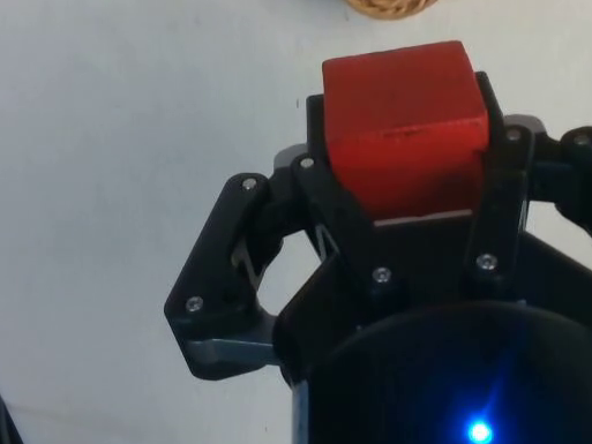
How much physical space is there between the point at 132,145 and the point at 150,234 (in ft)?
0.270

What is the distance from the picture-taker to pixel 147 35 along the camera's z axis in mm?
460

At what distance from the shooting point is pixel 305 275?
59.1cm

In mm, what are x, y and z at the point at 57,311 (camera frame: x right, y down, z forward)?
(-203, 77, 609)

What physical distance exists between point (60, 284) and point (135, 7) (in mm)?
252

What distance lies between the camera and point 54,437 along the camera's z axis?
71.4 centimetres

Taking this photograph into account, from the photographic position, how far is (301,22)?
1.500ft

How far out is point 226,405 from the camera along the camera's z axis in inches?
27.21

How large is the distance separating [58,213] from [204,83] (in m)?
0.162

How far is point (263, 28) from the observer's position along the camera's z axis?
0.459m

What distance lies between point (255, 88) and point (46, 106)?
144 mm

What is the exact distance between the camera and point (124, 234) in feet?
1.837

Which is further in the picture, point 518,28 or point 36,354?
point 36,354

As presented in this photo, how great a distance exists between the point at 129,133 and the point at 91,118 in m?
0.027

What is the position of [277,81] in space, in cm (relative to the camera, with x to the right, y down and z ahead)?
(-1.3, -9.7, 48.2)

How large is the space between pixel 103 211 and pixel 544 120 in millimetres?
337

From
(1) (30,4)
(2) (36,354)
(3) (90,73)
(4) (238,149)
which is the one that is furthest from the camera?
(2) (36,354)

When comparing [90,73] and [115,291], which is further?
[115,291]

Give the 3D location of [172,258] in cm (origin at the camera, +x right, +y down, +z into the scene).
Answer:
(-10.1, 3.0, 57.6)

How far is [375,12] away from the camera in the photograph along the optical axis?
39.3cm

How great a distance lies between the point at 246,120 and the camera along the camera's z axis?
500 mm

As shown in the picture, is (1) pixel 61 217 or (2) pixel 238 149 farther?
(1) pixel 61 217

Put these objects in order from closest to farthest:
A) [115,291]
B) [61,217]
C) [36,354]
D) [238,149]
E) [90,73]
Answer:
1. [90,73]
2. [238,149]
3. [61,217]
4. [115,291]
5. [36,354]
